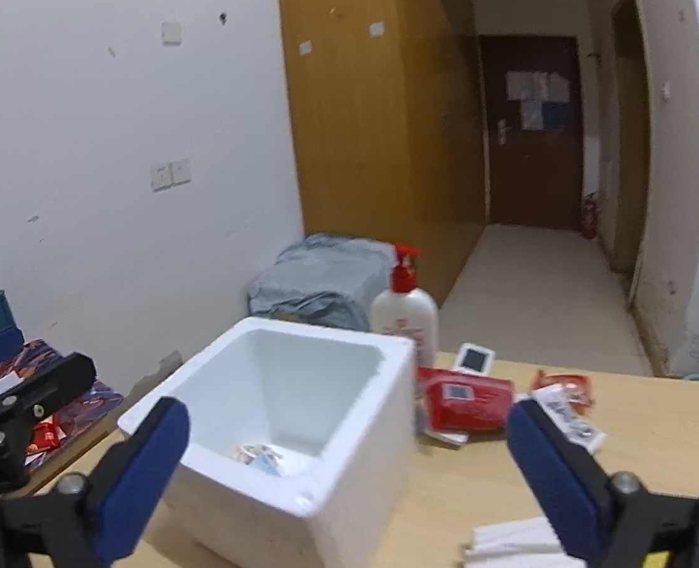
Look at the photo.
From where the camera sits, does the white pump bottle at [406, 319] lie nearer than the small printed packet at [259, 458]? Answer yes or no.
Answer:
No
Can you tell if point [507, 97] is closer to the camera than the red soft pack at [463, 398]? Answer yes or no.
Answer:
No
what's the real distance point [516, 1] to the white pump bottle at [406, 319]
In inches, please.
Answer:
160.2 in
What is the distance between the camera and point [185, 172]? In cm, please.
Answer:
124.1 cm
